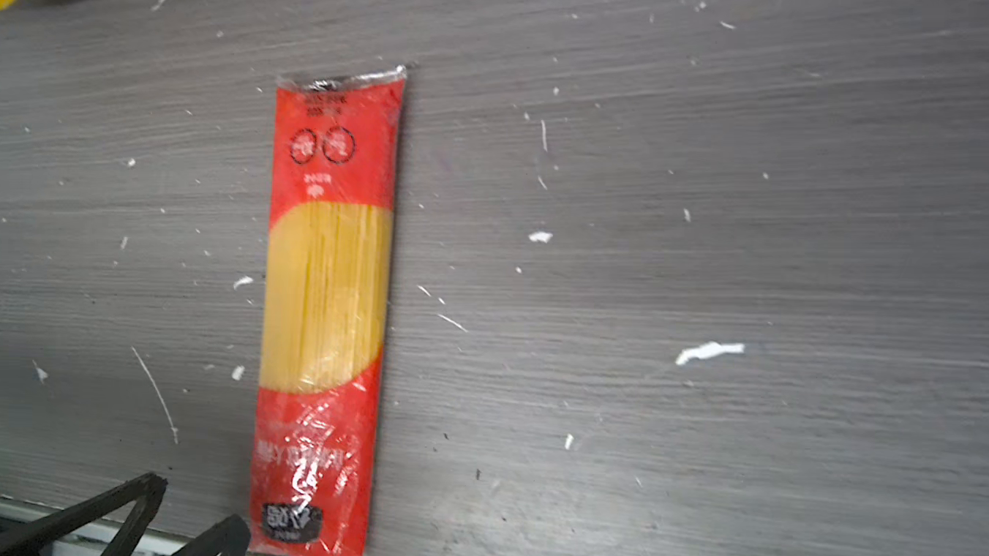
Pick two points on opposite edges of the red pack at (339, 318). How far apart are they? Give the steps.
Real size ≈ 7.8 cm
Opposite edges: (265, 313), (384, 322)
Apparent size = √((384 - 265)² + (322 - 313)²) = 119 px
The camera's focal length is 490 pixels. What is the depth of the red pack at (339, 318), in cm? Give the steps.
Distance = focal length · real size / apparent size = 490 · 7.8 / 119 = 32.1 cm
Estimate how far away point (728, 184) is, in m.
0.270
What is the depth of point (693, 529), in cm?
27.4
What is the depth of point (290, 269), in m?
0.306
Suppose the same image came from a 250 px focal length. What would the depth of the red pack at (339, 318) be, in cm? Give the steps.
Distance = focal length · real size / apparent size = 250 · 7.8 / 119 = 16.4 cm
